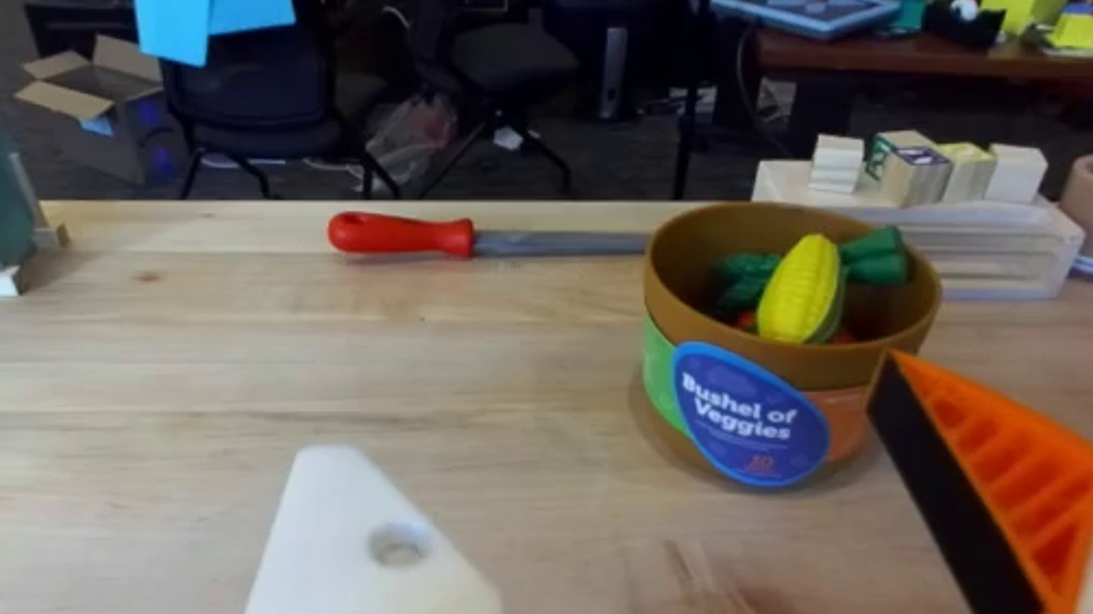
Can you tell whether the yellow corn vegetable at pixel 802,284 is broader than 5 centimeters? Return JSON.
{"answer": false}
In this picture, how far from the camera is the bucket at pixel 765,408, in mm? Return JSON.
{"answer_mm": 356}
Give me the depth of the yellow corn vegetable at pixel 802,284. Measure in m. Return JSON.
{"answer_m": 0.364}
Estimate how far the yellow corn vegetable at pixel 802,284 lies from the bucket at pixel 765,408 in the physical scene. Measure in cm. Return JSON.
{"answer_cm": 6.0}
